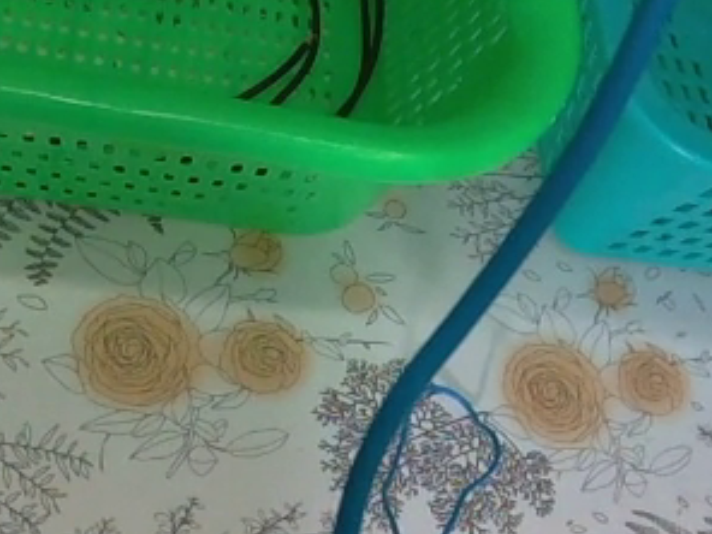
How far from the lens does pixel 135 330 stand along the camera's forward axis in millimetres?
299

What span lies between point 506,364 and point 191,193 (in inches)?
5.00

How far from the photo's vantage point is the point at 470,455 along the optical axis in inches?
12.30

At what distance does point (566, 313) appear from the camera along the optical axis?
1.165 feet

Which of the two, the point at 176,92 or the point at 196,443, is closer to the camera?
the point at 176,92

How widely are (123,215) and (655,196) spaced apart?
175mm

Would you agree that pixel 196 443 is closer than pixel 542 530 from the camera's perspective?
Yes

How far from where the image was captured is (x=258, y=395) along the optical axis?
30.1 cm

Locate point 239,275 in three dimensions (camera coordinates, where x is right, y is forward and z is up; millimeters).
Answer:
(-40, 321, -3)

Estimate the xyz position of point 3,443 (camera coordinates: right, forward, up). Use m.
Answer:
(-0.104, 0.268, -0.052)

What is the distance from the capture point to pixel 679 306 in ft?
1.22

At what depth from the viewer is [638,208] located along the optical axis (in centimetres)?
31.8

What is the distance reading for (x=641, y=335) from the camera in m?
0.36

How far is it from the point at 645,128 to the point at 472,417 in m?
0.11

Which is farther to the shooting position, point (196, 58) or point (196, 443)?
point (196, 58)

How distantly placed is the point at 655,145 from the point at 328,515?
14.4 centimetres

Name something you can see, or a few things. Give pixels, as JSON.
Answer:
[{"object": "blue cable", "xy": [499, 268]}]

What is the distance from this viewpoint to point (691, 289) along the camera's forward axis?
379mm
